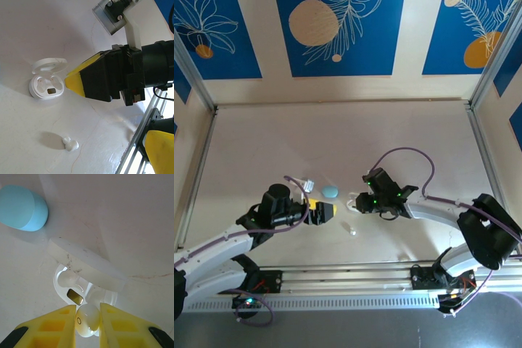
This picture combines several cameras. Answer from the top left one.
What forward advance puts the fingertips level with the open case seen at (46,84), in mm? About 134 mm
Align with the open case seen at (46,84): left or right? Left
